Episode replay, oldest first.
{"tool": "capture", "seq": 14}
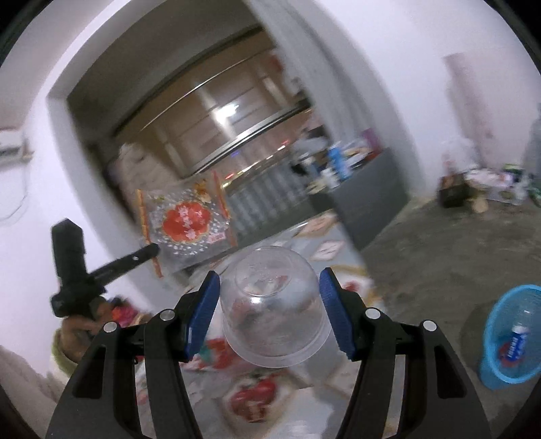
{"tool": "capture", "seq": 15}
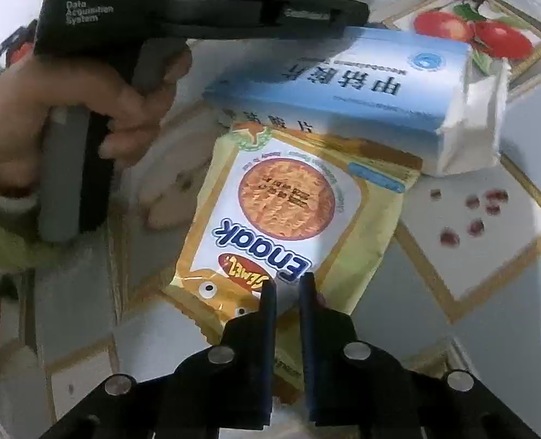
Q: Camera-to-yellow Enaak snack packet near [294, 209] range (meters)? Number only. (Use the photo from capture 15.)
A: 0.14
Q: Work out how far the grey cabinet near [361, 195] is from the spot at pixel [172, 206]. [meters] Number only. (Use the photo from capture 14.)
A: 1.01
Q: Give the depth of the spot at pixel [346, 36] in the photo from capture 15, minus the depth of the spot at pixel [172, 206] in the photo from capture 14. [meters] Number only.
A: -0.12
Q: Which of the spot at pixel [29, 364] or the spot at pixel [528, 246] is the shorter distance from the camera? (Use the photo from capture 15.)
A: spot at pixel [528, 246]
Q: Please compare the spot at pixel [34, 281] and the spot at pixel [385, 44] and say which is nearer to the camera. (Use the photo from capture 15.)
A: spot at pixel [385, 44]
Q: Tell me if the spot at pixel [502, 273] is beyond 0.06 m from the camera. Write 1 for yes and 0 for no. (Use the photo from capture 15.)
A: 1
